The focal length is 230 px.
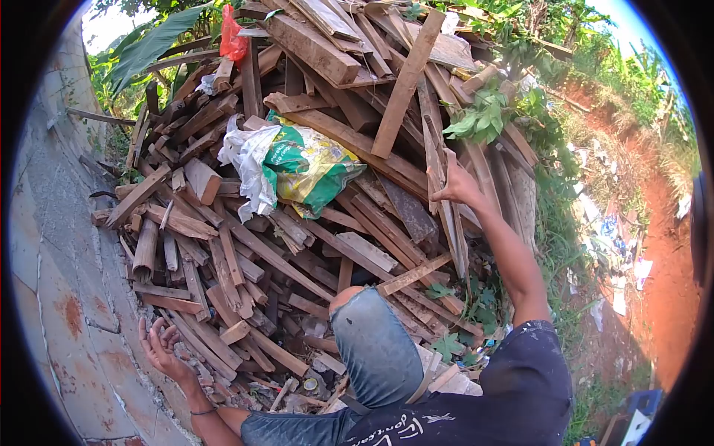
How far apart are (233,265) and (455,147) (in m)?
0.932

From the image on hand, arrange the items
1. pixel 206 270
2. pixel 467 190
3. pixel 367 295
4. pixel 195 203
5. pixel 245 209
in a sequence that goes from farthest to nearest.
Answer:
pixel 206 270 > pixel 195 203 > pixel 245 209 > pixel 467 190 > pixel 367 295

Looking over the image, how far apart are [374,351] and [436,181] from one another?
400 mm

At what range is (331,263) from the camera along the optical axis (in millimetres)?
1234

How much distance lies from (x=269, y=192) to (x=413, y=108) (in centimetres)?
54.9

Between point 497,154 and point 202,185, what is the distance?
4.216 ft

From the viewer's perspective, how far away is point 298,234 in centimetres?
76.3

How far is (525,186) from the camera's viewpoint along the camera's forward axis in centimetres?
86.3

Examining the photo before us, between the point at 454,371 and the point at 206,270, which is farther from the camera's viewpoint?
the point at 206,270

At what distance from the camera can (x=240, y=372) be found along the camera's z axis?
2.869 ft

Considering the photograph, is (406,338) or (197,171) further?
(197,171)

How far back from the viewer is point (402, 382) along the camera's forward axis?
1.151 ft

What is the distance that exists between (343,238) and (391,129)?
0.460 meters

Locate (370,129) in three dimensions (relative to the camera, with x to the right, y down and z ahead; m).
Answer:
(0.033, -0.340, 0.726)

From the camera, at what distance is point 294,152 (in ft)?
2.104

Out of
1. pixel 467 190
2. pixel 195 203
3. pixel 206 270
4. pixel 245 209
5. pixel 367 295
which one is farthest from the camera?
pixel 206 270

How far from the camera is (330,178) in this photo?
0.686 metres

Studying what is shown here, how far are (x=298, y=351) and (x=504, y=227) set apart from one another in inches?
46.03

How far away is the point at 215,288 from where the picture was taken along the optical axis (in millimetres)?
840

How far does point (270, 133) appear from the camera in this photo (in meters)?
0.641

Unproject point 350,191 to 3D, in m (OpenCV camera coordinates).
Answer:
(-0.041, -0.153, 0.908)

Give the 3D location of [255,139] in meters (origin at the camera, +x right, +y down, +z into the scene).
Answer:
(-0.332, -0.283, 0.629)
